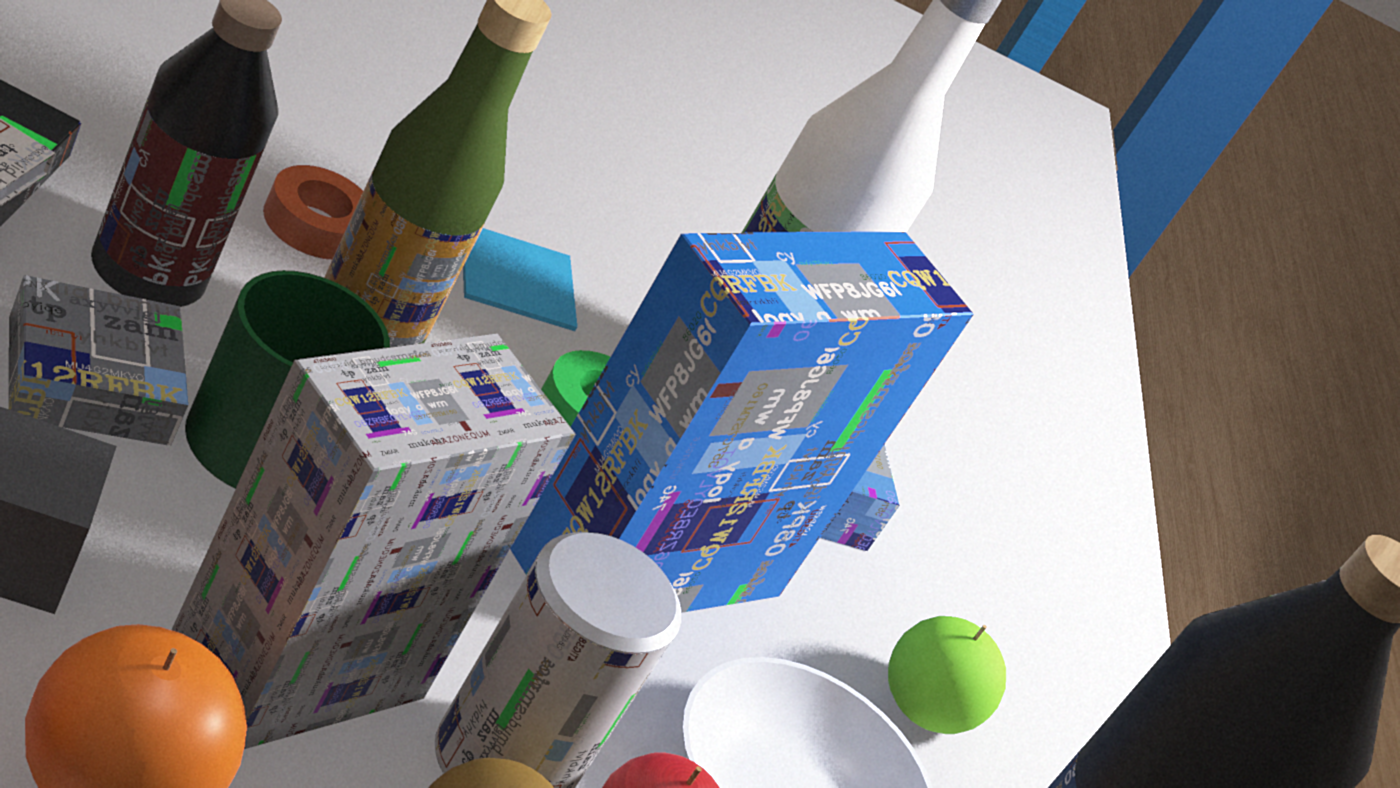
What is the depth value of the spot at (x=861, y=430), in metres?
About 1.042 metres.
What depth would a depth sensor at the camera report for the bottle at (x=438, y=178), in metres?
About 1.009 metres.
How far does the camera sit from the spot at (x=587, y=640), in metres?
About 0.859 metres.
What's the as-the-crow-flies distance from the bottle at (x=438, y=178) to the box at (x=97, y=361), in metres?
About 0.179 metres.
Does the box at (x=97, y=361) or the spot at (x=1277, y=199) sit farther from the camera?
The spot at (x=1277, y=199).
